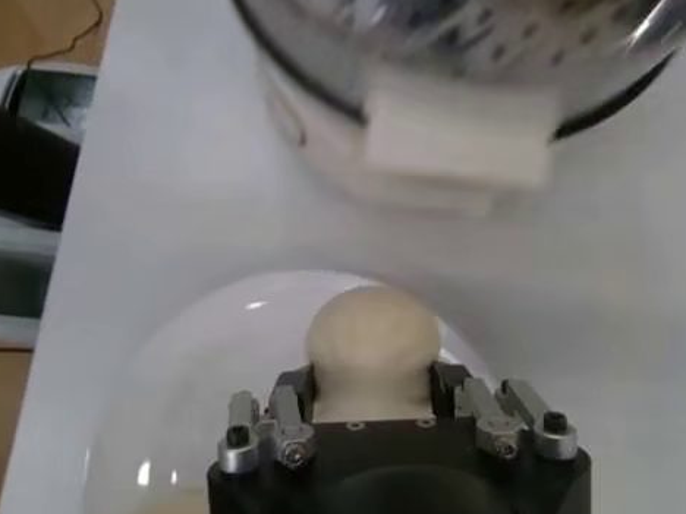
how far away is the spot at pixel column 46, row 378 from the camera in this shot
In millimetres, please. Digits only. 366
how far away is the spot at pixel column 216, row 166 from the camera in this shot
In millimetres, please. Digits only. 412
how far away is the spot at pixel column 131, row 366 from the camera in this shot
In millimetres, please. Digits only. 353
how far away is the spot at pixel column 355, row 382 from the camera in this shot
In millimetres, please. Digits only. 215
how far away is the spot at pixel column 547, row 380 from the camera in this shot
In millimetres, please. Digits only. 384
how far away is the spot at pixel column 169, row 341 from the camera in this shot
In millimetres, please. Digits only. 360
